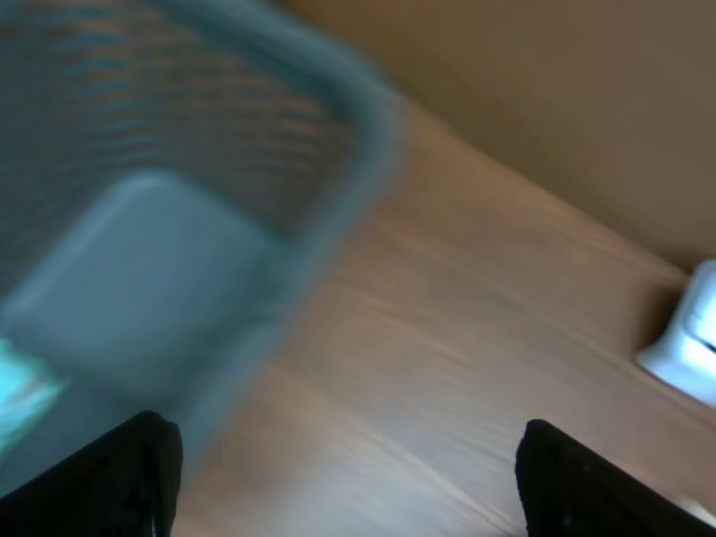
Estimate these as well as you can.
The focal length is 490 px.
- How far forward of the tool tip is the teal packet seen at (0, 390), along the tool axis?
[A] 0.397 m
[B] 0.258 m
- B
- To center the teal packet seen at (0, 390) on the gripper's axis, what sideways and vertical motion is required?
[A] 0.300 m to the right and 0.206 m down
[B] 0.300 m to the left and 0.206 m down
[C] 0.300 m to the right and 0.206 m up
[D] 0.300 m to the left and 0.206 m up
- B
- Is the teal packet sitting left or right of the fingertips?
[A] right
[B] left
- B
